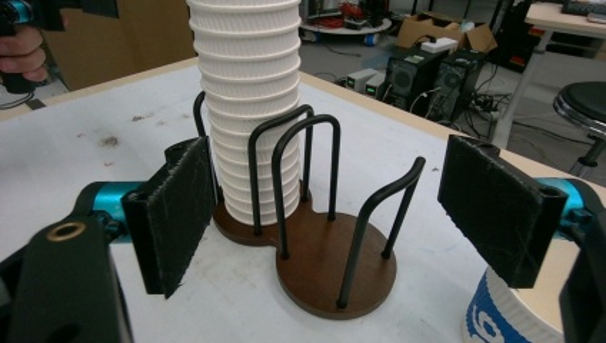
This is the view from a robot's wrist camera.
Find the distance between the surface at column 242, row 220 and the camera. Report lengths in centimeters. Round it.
About 30 cm.
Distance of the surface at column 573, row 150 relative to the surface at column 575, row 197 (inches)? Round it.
About 78 in.
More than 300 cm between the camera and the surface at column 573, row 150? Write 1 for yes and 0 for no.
0
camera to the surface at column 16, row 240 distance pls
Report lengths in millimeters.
About 299 mm.
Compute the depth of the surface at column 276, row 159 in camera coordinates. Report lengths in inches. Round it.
About 8 in.
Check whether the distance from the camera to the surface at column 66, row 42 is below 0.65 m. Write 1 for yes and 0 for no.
0
